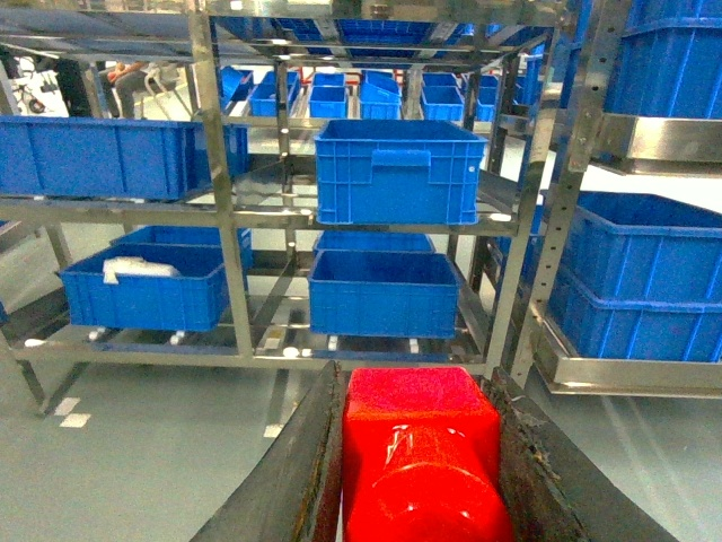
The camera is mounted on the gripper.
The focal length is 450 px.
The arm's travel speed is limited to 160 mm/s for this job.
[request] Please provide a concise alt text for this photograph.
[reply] A gripper holds a bright red object in front of metal shelving stocked with blue plastic bins.
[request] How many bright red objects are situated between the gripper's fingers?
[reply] There is one bright red object between the fingers.
[request] What's the camera depth reading for the red block at pixel (420, 451)? Use cm.
[reply] ~7.5 cm
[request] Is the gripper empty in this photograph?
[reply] No, the gripper has a red object between its fingers.
[request] What's the camera's distance to the spot at pixel (612, 518)? Use cm.
[reply] ~6.1 cm
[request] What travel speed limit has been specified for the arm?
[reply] 160 mm/s
